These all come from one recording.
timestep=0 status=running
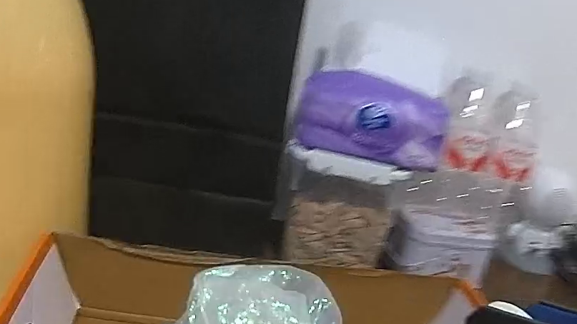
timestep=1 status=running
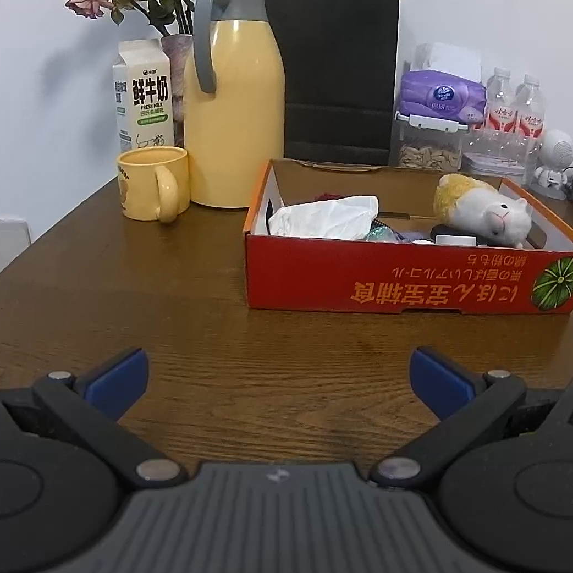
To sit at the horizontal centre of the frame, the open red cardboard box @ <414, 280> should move left.
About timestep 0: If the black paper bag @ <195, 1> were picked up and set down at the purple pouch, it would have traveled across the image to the right.
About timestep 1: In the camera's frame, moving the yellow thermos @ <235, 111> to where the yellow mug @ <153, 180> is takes 9.8 cm to the left, 8.6 cm down and 1.0 cm back.
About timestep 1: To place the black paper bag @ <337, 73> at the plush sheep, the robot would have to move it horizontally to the right in the image.
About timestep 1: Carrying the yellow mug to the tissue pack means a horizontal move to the right in the frame.
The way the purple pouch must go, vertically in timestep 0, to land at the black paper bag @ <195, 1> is up.
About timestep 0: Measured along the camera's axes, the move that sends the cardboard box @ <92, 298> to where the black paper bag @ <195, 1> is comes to 7.3 cm to the right, 25.3 cm up and 5.5 cm forward.
